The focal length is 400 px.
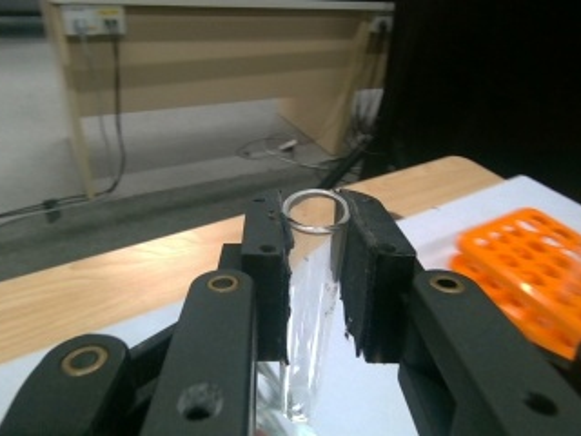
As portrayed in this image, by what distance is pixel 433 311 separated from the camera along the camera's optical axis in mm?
67

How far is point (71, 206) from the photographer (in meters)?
1.446

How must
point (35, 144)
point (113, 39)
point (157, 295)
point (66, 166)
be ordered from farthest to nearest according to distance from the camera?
point (35, 144), point (66, 166), point (113, 39), point (157, 295)

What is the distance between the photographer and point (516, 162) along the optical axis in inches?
47.46

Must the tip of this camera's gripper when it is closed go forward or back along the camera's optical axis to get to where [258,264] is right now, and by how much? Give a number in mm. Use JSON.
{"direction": "back", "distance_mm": 32}

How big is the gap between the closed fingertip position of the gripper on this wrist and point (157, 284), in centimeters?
27.9

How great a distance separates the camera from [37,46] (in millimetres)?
2908

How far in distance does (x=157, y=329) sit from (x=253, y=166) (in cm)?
158.6

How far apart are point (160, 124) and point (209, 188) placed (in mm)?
662

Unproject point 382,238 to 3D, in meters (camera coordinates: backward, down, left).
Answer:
(-0.085, 0.004, -0.019)

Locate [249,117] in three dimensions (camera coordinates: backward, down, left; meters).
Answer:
(-2.277, -0.584, 0.238)

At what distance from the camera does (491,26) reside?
3.851 feet

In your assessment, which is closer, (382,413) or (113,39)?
(382,413)

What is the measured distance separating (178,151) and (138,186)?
33.9 centimetres

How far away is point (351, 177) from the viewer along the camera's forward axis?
71.59 inches

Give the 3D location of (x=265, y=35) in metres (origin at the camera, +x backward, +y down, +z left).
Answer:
(-1.482, -0.689, 0.093)

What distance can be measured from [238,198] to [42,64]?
6.734ft

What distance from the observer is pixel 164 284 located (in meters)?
0.355

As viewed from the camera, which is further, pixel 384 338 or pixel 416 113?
pixel 416 113

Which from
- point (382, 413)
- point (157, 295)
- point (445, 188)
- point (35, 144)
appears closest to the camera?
point (382, 413)

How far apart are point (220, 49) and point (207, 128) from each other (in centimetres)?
72.7

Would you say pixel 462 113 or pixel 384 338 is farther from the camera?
pixel 462 113

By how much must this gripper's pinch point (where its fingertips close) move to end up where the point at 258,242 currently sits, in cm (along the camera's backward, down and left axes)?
(2.8, 0.3, 1.1)

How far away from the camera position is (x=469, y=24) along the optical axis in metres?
1.228

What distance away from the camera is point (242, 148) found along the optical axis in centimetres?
197.1

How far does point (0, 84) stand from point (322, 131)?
194.6cm

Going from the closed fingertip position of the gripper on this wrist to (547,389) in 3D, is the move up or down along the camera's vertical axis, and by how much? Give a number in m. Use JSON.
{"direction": "down", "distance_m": 0.020}
